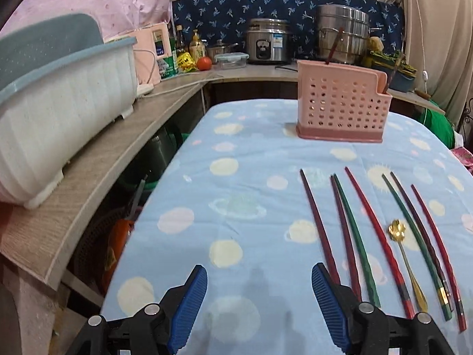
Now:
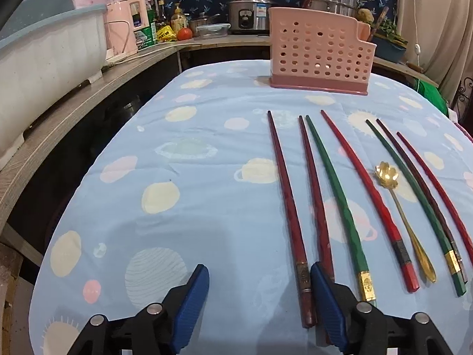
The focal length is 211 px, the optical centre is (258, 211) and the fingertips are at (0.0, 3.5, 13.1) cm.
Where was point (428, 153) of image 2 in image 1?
[432, 201]
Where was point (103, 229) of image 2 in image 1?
[172, 277]
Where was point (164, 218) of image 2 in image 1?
[232, 271]
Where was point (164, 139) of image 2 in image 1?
[214, 193]
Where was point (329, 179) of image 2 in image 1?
[354, 236]
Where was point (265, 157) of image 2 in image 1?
[306, 218]
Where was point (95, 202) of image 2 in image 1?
[160, 252]
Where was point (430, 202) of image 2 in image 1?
[429, 249]
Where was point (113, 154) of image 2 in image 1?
[165, 203]
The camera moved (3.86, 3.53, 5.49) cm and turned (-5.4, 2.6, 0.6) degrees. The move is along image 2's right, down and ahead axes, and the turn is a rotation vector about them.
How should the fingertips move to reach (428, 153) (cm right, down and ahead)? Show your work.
Same point in image 1: (432, 201)
Lens distortion: too large to triangulate
Depth ~ 20.6 cm
Right of the camera ~ 22.8 cm
Down from the camera ~ -7.7 cm
From the fingertips = (right, down, depth) - fingertips = (22.8, -7.7, 20.6) - (0.0, 3.5, 13.1) = (22.8, -11.2, 7.5) cm
Is that point where the fingertips would close? no
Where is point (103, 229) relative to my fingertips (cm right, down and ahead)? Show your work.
Same point in image 1: (172, 277)
Lens distortion: too large to triangulate
Depth ~ 14.3 cm
Right of the camera ~ -13.0 cm
Down from the camera ~ 1.5 cm
From the fingertips = (right, down, depth) - fingertips = (-13.0, 1.5, 14.3) - (0.0, 3.5, 13.1) = (-13.0, -2.0, 1.2) cm
Is that point where the fingertips would close? no
